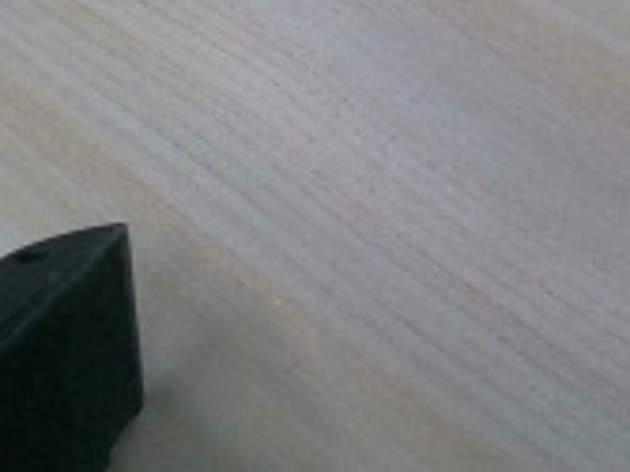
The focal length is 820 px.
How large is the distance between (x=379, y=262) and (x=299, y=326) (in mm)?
13

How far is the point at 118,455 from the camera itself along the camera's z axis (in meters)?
0.102

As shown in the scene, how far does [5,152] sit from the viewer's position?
12.2 cm

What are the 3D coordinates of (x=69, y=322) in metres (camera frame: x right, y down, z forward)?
(-0.020, 0.007, 0.074)

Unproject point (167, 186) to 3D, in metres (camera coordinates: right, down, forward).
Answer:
(-0.020, -0.007, 0.116)

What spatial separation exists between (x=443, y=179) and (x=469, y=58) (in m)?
0.021

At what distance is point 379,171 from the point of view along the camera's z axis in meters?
0.113

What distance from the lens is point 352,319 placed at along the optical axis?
0.104 meters

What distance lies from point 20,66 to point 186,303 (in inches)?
1.89

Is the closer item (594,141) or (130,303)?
(130,303)

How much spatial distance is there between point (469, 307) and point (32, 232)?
0.059m

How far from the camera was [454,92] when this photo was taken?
0.116 metres

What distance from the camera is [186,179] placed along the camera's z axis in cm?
11.6

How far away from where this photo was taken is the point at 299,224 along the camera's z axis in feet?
0.364

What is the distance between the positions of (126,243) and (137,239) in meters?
0.032

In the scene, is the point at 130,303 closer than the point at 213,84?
Yes

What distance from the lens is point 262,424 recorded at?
101 millimetres

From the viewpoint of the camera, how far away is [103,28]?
0.129m

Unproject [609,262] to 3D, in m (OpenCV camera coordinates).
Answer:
(0.038, 0.004, 0.102)

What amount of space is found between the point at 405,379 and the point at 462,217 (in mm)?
23

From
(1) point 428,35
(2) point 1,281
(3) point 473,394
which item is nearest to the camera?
(2) point 1,281

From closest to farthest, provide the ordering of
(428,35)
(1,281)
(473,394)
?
(1,281) < (473,394) < (428,35)

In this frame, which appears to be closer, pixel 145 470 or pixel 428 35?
pixel 145 470
